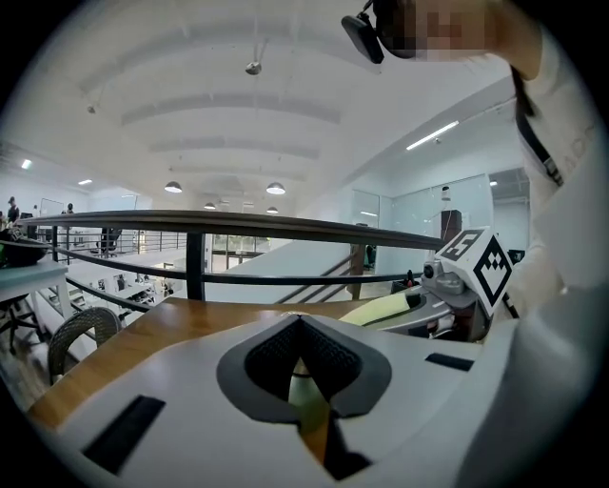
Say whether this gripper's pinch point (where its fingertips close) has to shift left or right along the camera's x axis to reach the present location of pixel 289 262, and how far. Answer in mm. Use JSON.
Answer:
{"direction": "left", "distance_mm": 233}

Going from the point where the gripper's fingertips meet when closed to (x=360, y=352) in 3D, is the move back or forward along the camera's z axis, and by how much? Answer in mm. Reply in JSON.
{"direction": "back", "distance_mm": 52}

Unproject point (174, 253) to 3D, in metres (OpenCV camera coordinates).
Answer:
(-6.289, 0.430, 5.614)

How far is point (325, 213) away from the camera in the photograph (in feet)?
14.462

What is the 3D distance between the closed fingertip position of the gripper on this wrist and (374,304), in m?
0.094

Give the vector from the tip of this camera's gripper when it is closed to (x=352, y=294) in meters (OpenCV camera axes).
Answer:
(0.810, 0.794, 2.203)

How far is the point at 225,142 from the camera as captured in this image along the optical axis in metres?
3.481

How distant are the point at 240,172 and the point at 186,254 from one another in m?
5.512

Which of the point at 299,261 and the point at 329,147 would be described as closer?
the point at 299,261

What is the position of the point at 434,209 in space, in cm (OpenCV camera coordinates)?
(311.7, -84.0, 272.4)

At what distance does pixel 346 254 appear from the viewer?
258.3 cm

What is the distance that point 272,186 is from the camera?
3.905 metres

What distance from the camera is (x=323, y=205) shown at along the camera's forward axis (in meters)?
4.579

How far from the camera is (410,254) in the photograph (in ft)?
10.728

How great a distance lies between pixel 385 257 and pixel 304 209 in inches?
149.96

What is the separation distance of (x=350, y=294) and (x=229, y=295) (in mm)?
1937

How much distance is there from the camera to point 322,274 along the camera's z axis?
2.414 metres

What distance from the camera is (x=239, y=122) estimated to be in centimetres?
279.4

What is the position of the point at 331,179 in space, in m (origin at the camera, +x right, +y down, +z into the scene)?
(0.690, -1.636, 3.446)

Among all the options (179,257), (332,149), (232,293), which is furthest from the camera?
(179,257)

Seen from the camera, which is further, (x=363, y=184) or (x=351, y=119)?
(x=363, y=184)

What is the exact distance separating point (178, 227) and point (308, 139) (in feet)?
13.929

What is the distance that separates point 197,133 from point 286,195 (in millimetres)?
4155

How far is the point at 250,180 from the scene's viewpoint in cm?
559.0

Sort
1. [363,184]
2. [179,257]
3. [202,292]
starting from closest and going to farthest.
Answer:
[202,292], [363,184], [179,257]

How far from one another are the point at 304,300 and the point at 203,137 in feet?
16.706
